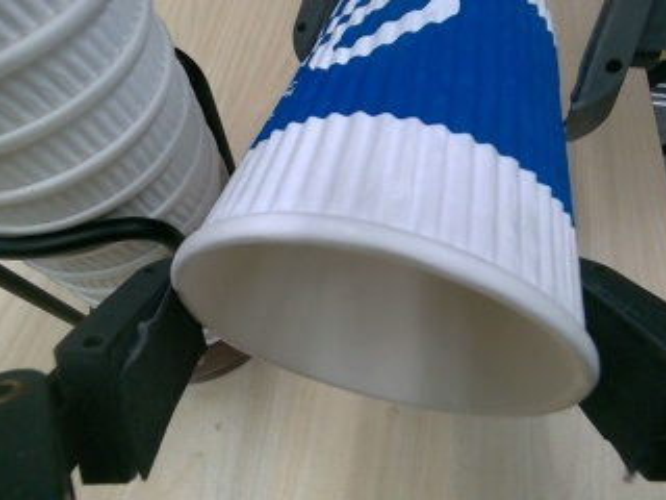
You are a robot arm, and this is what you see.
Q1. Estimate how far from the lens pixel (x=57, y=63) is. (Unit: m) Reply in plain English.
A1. Pixel (x=57, y=63) sits about 0.088 m away.

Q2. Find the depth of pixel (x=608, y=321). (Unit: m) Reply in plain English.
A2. Depth: 0.068 m.

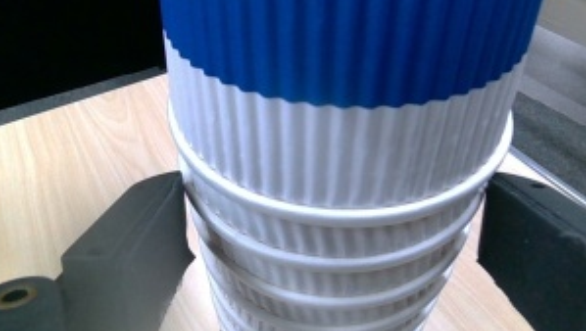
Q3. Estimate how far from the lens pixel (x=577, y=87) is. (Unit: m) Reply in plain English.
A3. Pixel (x=577, y=87) sits about 1.536 m away.

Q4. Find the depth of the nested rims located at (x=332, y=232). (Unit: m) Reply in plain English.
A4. Depth: 0.068 m.

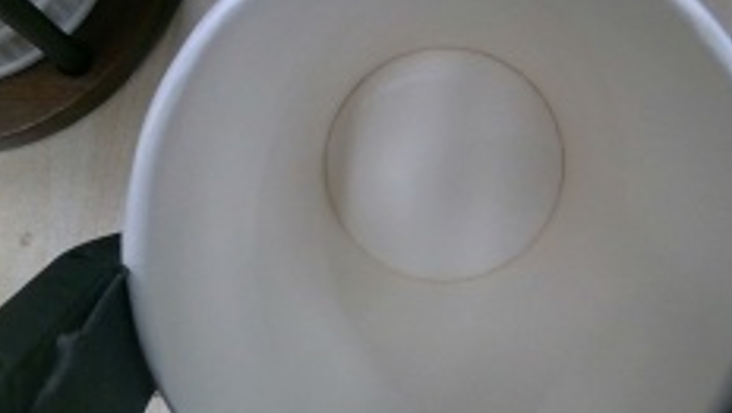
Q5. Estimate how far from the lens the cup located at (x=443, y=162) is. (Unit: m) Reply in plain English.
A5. The cup located at (x=443, y=162) sits about 0.124 m away.

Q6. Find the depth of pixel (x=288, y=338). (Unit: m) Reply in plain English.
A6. Depth: 0.097 m.

